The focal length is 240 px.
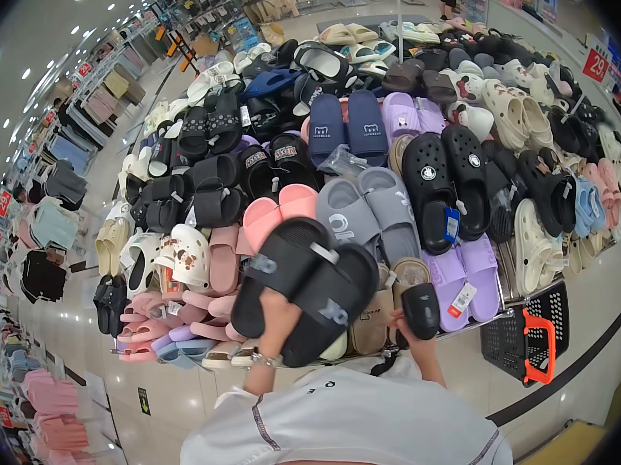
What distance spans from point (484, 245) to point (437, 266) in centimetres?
14.5

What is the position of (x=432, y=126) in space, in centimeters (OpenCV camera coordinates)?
(34.1, -29.3, 55.3)

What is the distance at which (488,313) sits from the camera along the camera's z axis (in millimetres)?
459

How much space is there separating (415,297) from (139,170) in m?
1.163

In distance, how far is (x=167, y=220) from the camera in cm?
62.8

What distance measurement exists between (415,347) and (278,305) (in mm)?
243

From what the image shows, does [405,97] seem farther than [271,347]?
Yes

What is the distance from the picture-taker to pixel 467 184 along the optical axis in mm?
461

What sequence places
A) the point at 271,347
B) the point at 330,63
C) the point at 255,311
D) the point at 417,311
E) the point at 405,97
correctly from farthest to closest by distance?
the point at 330,63, the point at 405,97, the point at 255,311, the point at 271,347, the point at 417,311

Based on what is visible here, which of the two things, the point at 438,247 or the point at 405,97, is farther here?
the point at 405,97

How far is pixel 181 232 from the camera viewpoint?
610 mm

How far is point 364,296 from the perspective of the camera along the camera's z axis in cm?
39.8

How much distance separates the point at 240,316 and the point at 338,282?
198 mm

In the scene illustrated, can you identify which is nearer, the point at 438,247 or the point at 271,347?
the point at 271,347

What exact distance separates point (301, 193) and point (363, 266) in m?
0.252

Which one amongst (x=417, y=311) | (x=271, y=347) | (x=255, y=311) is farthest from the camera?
(x=255, y=311)

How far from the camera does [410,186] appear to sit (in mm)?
511

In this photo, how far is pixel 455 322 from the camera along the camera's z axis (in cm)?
49.4

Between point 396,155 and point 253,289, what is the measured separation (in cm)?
47.1

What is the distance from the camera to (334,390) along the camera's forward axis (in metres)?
0.244

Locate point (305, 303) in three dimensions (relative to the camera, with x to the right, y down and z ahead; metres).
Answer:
(-0.008, 0.116, 0.381)

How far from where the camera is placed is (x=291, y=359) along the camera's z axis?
1.373 ft

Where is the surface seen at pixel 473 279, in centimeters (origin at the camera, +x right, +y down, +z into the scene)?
(41.8, 11.9, 49.8)
